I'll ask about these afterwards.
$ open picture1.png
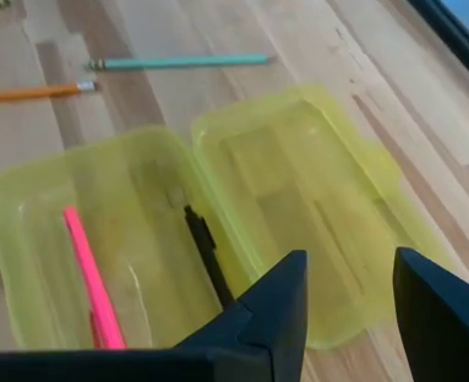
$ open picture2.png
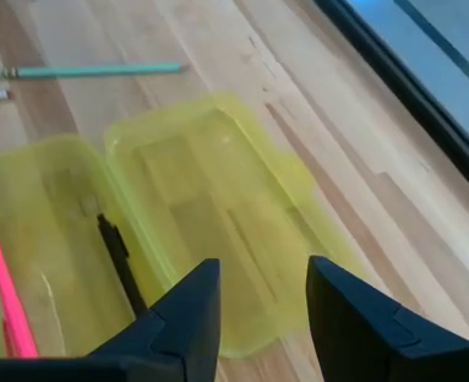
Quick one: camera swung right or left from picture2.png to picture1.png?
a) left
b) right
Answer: a
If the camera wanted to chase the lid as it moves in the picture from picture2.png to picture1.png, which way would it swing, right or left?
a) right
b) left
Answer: a
